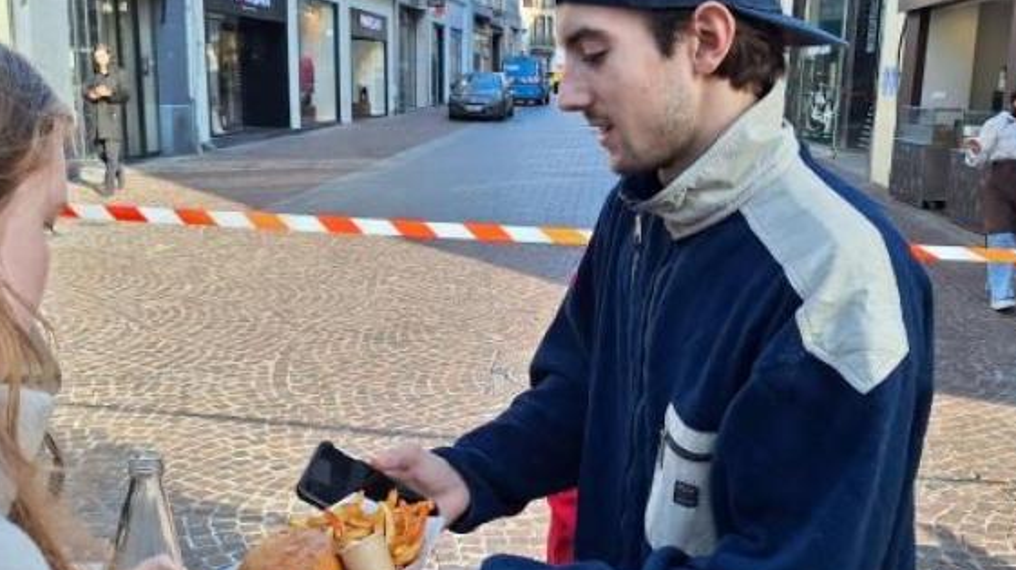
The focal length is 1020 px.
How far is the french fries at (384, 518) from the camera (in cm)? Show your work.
Edges: (296, 519), (413, 564)
Real size ≈ 20.1 cm
Size in the image = √((413 − 296)² + (564 − 519)²) = 125 px
Depth = focal length × real size ÷ size in the image = 1020 × 20.1 ÷ 125 = 164.0 cm
